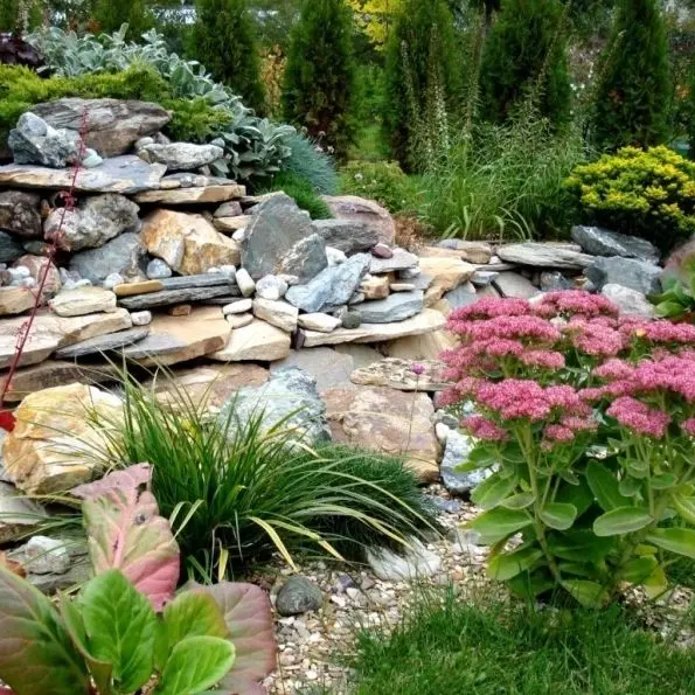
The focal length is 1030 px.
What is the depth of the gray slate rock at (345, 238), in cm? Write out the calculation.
Edges: (317, 232), (377, 236)
Actual size ≈ 35.3 cm
Apparent size = √((377 - 317)² + (236 - 232)²) = 60 px
Distance = focal length · actual size / apparent size = 1030 · 35.3 / 60 = 606.0 cm
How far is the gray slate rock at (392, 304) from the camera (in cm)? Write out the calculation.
Edges: (360, 318), (424, 299)
Actual size ≈ 36.7 cm
Apparent size = √((424 - 360)² + (318 - 299)²) = 67 px
Distance = focal length · actual size / apparent size = 1030 · 36.7 / 67 = 564.2 cm
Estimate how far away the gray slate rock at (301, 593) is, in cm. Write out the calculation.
Edges: (275, 598), (323, 598)
Actual size ≈ 14.4 cm
Apparent size = 323 - 275 = 48 px
Distance = focal length · actual size / apparent size = 1030 · 14.4 / 48 = 309.0 cm
